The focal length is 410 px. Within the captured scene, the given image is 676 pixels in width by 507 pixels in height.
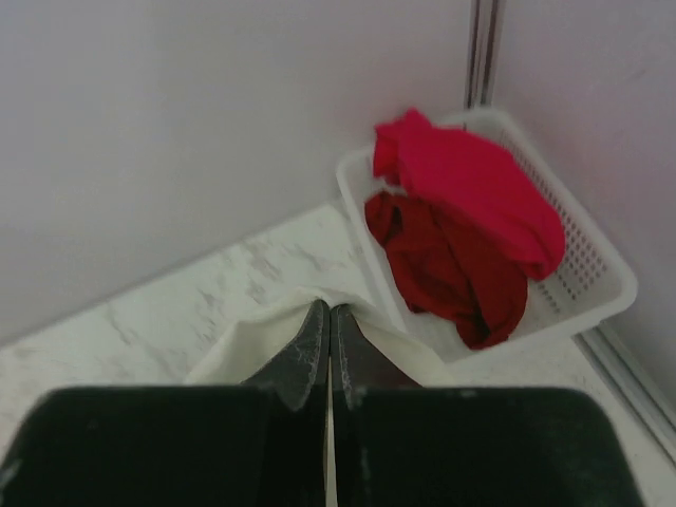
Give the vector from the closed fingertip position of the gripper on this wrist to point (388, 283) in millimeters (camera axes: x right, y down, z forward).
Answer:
(72, 18, 407)

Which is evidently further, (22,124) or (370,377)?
(22,124)

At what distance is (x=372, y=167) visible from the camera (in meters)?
0.650

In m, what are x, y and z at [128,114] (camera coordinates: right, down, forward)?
(-0.238, -0.160, 0.469)

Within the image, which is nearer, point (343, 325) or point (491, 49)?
point (343, 325)

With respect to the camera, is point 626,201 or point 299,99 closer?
point 626,201

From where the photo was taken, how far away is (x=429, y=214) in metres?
0.553

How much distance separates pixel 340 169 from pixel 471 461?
2.075 feet

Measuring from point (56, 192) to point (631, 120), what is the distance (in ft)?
2.112

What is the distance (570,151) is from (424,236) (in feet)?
0.652

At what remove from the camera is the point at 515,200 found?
1.744ft

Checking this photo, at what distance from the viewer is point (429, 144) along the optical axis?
58.4 centimetres

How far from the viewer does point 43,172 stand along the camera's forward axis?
0.487 meters

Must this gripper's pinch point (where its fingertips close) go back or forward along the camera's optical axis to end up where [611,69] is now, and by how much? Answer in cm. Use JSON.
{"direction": "forward", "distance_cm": 23.2}

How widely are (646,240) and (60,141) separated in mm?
650

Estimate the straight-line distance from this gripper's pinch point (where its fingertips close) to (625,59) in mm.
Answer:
386

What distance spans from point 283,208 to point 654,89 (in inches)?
19.39

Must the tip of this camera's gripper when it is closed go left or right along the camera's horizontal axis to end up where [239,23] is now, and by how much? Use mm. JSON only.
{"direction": "left", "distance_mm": 101}

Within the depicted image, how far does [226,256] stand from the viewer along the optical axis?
2.377ft

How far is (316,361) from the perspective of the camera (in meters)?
0.091

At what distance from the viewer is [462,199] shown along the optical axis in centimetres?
53.4

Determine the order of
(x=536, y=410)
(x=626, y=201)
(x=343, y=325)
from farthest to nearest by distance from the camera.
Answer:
1. (x=626, y=201)
2. (x=343, y=325)
3. (x=536, y=410)

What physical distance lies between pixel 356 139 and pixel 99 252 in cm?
42.1

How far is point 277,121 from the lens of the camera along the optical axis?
0.546m

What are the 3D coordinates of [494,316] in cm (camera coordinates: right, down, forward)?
(19.2, 7.5, 49.9)

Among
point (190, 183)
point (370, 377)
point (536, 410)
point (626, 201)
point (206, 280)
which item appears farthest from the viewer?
point (206, 280)

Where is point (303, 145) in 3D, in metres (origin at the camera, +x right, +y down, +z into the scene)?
(-0.046, -0.156, 0.592)
